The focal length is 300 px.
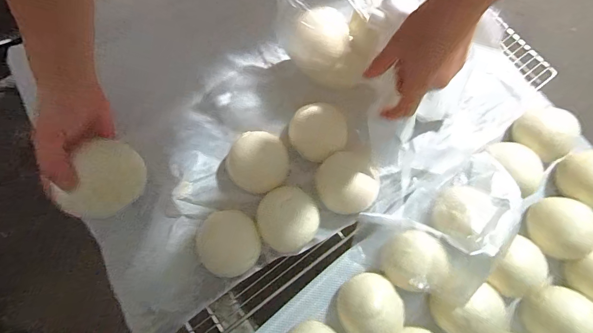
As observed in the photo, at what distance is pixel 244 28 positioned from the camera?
1.658 ft

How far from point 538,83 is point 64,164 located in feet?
2.198

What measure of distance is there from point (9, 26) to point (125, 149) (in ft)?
2.271

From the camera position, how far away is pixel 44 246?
2.914 feet

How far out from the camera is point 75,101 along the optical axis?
306 millimetres

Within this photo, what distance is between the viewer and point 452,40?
0.276m

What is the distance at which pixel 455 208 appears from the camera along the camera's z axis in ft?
1.357

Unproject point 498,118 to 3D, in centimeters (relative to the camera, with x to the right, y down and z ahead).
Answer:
(31.8, -7.7, 47.6)

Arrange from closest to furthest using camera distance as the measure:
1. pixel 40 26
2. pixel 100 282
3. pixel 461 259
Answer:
pixel 40 26 < pixel 461 259 < pixel 100 282

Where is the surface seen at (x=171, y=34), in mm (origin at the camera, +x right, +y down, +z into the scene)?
(-206, -217, 496)

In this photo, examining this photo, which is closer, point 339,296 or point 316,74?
point 339,296

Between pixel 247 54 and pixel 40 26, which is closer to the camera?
pixel 40 26

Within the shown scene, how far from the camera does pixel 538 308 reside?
42.1 centimetres

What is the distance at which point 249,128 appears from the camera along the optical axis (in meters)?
0.462

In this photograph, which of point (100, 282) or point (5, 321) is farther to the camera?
point (100, 282)

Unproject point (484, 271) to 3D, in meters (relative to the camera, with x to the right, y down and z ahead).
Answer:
(0.229, 0.127, 0.367)

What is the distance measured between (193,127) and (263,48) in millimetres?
175

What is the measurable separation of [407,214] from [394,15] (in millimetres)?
263

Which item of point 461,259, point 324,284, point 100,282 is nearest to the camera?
point 461,259

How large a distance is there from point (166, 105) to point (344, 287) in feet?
1.227

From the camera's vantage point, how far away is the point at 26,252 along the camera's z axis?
2.780 feet

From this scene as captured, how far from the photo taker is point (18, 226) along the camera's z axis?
32.59 inches

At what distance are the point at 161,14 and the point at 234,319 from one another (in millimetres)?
495
